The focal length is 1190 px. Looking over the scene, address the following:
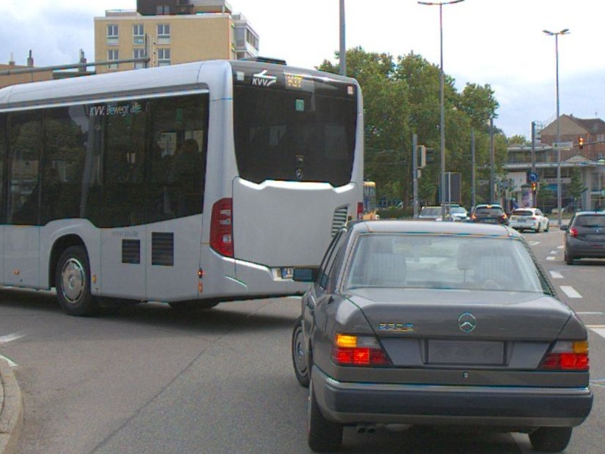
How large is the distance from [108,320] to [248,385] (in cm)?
595

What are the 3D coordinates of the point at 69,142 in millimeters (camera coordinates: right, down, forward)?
(-3985, -1374, 20680)

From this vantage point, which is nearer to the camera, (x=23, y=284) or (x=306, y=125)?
(x=306, y=125)

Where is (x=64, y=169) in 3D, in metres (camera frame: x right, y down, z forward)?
(-3.44, -0.80, 17.48)

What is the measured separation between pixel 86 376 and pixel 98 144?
24.5 feet

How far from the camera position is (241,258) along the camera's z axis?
14.3 m

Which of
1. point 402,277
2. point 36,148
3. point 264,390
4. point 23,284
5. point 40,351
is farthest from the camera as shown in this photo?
point 36,148

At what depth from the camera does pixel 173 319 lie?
1631cm

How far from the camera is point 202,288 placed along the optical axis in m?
14.6

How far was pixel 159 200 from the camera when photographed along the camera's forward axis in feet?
50.2

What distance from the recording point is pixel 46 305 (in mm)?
18335

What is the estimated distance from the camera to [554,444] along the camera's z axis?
7.42 m

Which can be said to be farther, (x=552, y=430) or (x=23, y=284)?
(x=23, y=284)

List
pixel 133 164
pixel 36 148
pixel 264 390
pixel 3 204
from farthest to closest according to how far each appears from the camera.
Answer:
1. pixel 36 148
2. pixel 3 204
3. pixel 133 164
4. pixel 264 390

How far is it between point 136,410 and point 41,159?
41.2ft

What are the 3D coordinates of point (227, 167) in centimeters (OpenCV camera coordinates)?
(-88, -68, 1416)

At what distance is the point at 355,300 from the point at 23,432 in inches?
109

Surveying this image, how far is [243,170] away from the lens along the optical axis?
14.3 m

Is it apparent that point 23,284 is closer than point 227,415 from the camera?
No

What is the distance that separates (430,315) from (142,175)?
9.53 m

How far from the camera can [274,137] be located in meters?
14.6

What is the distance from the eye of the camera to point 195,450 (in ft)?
25.1

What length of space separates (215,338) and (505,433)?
25.2 feet
